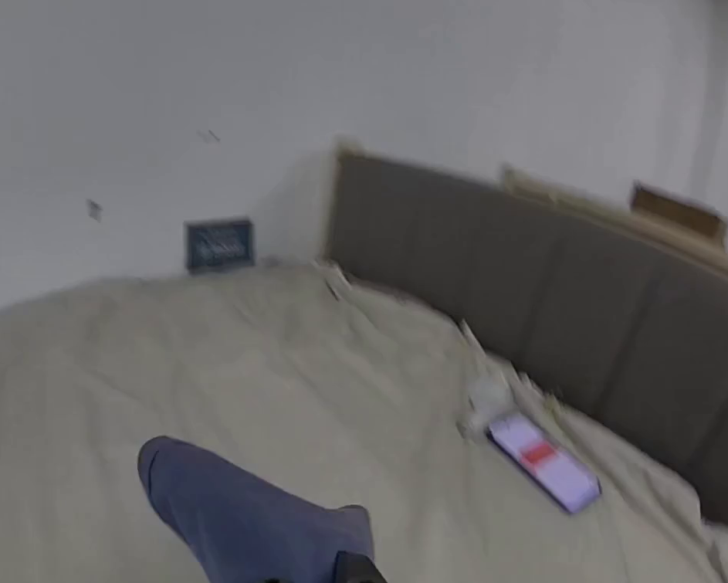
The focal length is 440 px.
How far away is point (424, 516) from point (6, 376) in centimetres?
62.2

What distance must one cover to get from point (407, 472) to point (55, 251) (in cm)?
86.5

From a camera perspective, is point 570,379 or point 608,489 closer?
point 608,489

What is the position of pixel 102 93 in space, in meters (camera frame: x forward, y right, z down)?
(0.769, -0.534, -0.447)

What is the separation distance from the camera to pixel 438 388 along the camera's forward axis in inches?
25.12

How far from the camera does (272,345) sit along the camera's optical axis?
27.19 inches

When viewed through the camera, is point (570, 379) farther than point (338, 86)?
No

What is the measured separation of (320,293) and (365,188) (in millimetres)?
272

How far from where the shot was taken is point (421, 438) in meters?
0.53

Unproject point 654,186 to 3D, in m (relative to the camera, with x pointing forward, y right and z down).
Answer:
(2.559, 1.968, -0.783)

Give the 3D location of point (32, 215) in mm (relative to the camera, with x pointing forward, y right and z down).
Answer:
(755, -698, -195)

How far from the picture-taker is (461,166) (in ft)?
4.92

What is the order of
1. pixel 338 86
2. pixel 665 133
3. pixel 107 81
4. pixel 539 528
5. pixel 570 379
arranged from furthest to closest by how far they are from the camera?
1. pixel 665 133
2. pixel 338 86
3. pixel 107 81
4. pixel 570 379
5. pixel 539 528

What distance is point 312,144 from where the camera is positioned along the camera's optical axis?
1.13 m

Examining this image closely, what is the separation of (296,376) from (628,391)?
47.6 centimetres

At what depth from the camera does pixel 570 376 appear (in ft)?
2.00

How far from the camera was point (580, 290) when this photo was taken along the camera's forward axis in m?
0.59

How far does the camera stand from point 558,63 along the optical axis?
1612 mm

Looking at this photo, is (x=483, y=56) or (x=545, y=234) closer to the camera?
(x=545, y=234)

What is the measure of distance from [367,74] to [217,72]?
16.69 inches

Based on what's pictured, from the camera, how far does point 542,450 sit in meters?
0.53

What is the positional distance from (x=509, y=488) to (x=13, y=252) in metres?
1.03

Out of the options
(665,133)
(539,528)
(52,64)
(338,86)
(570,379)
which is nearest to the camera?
(539,528)
